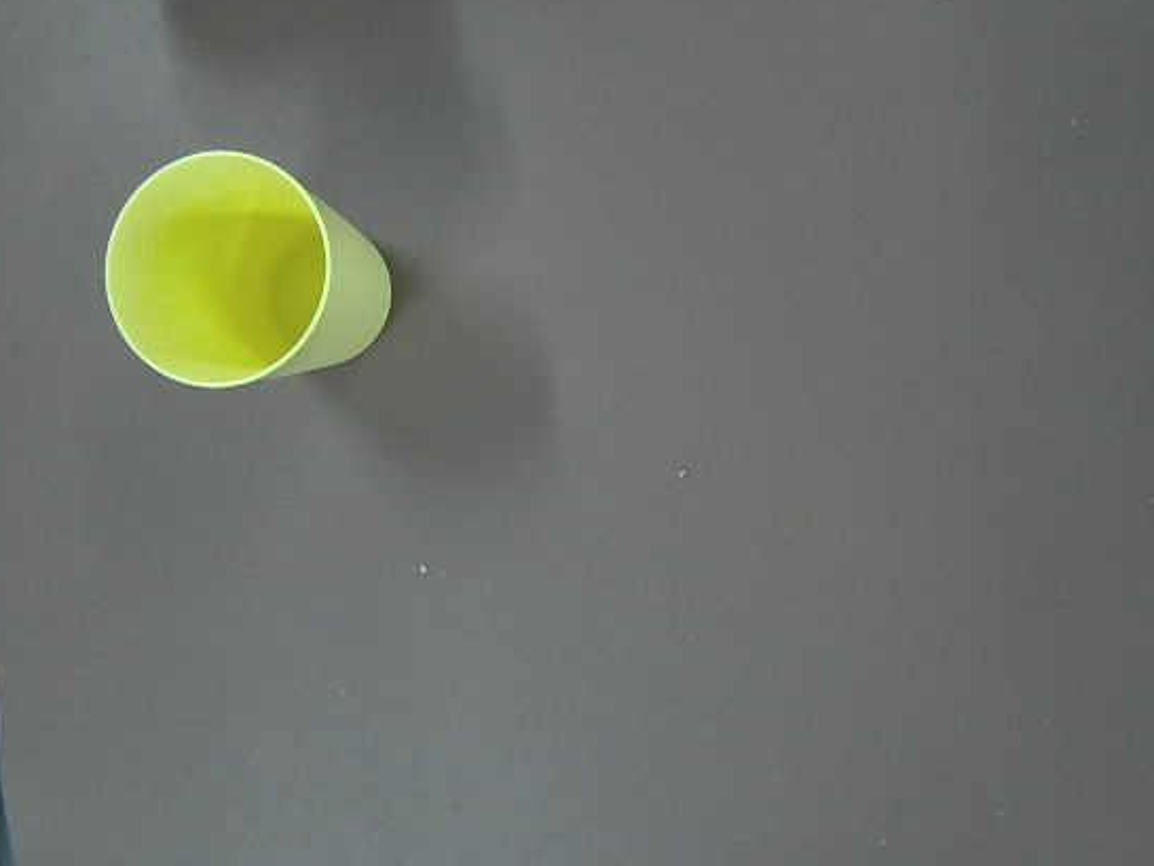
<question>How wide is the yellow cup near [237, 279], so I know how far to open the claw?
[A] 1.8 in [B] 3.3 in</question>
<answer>B</answer>
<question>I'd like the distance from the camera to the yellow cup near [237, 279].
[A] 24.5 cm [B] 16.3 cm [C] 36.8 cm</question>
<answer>C</answer>
